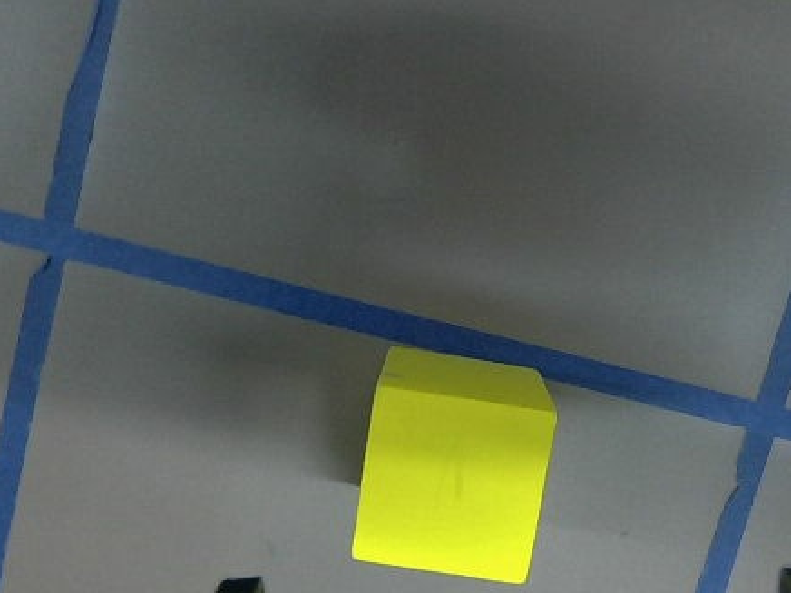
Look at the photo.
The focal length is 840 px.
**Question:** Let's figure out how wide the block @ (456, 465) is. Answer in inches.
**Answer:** Somewhere near 1.8 inches.

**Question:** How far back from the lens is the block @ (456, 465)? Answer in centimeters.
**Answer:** Roughly 20.9 centimeters.

